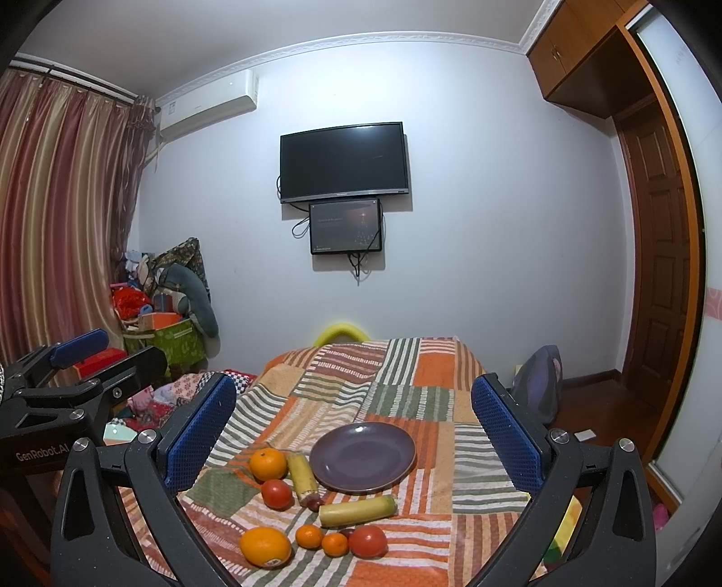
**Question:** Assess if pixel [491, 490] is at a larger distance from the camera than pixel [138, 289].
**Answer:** nope

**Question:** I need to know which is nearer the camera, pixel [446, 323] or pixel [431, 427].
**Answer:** Pretty sure it's pixel [431, 427].

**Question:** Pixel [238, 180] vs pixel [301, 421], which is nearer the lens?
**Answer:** Closer: pixel [301, 421]

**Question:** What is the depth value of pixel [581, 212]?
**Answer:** Close to 4.2 feet.

